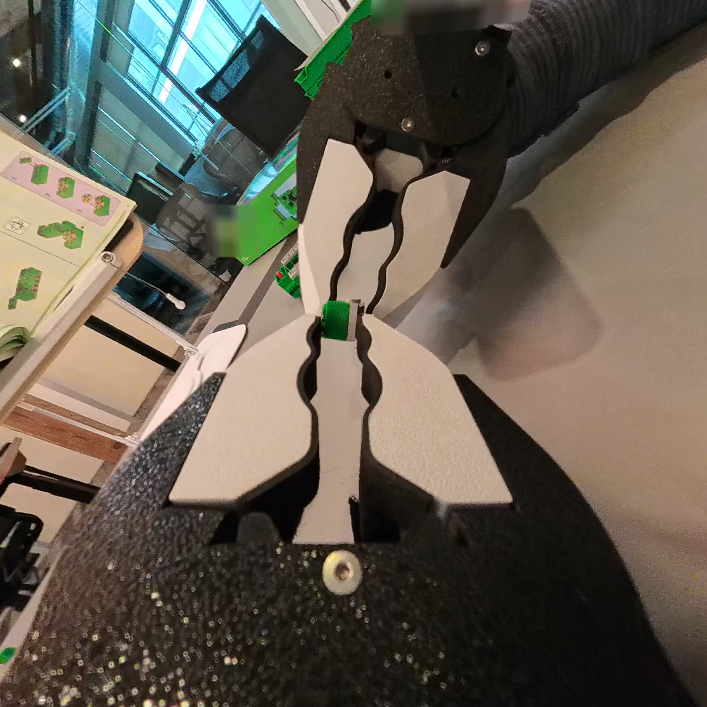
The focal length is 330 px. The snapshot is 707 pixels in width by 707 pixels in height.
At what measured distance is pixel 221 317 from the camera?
547mm

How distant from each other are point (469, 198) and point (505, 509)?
13.4cm

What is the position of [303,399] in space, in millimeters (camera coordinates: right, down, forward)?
(-14, 12, 89)

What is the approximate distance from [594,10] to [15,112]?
582.4 cm

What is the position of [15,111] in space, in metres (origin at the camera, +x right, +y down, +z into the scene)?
(-3.855, -2.765, 3.508)

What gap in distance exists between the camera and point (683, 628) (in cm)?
9.1

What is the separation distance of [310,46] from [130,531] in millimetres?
4836

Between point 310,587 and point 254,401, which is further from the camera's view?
point 254,401

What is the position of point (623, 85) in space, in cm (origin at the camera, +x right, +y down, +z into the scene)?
(16.9, -16.9, 21.0)

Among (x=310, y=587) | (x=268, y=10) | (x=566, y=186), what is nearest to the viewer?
(x=310, y=587)

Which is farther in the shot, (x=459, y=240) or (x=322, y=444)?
(x=322, y=444)

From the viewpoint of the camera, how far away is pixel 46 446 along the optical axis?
111.37 inches

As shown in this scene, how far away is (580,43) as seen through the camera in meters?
0.18

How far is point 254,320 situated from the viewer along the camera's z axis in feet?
1.40

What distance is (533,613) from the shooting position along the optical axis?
0.05m

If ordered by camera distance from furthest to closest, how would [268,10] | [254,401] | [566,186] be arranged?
[268,10] > [566,186] > [254,401]

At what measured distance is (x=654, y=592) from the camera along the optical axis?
0.10m

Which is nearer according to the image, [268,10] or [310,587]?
[310,587]

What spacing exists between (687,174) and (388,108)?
137mm

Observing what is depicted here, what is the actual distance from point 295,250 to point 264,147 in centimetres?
108.7

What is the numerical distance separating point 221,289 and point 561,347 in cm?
385.4

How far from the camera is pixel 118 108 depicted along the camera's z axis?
4.53 meters

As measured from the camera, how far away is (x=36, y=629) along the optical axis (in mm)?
46
